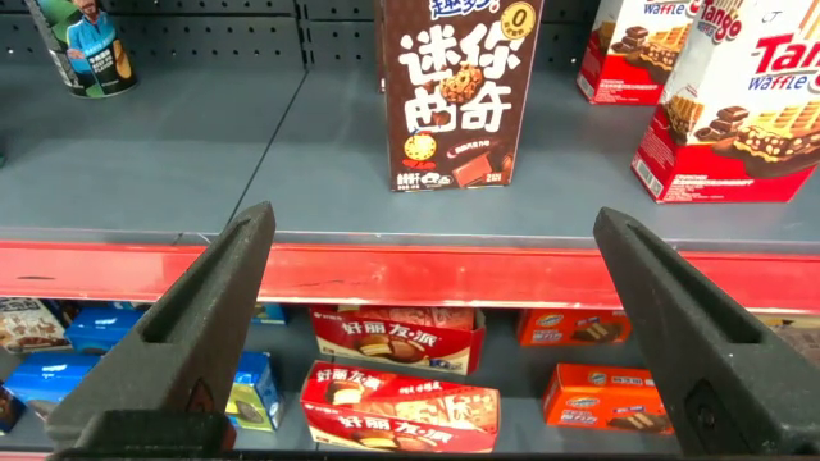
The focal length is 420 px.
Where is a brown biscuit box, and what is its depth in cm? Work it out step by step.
Position in the image: (458, 88)
Endpoints: (386, 95), (524, 95)
Size in the image = 524 - 386 = 138 px
Actual size: about 8.8 cm
Depth = focal length * actual size / size in the image = 420 * 8.8 / 138 = 26.8 cm
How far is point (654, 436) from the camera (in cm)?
55.7
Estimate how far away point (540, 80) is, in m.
0.446
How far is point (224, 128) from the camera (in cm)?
37.1
